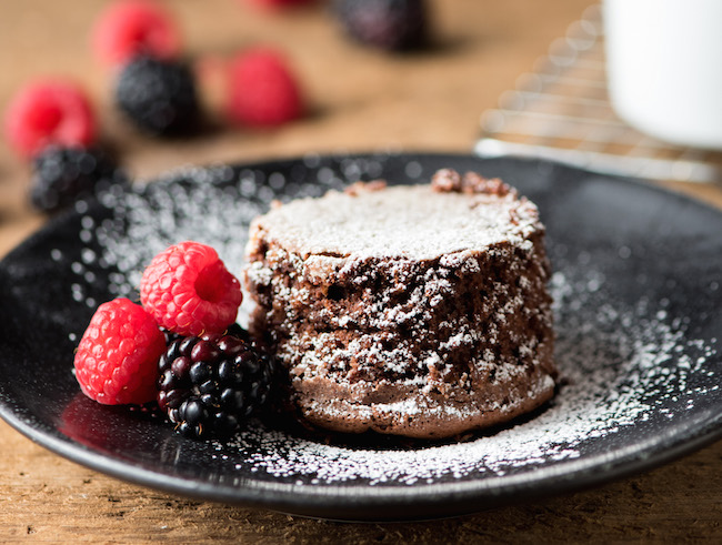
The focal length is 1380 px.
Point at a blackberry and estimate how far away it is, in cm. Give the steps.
Position in the image: (214, 384)
Edge pixels: (158, 394), (278, 373)
Apparent size = √((278 - 158)² + (394 - 373)²) = 122 px
Real size ≈ 2.4 cm
Distance from the camera = focal length · real size / apparent size = 1380 · 2.4 / 122 = 27.1 cm
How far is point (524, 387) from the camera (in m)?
0.289
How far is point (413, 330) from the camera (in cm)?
28.1
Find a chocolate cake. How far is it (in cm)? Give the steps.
Position in the image: (408, 305)
Edge pixels: (246, 279), (550, 327)
Apparent size = √((550 - 246)² + (327 - 279)²) = 308 px
Real size ≈ 6.4 cm
Distance from the camera = focal length · real size / apparent size = 1380 · 6.4 / 308 = 28.7 cm
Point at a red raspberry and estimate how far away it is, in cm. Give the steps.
Position in the image: (120, 354)
Edge pixels: (112, 404), (127, 299)
Apparent size = √((127 - 112)² + (404 - 299)²) = 106 px
Real size ≈ 2.1 cm
Distance from the camera = focal length · real size / apparent size = 1380 · 2.1 / 106 = 27.3 cm
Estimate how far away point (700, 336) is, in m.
0.302
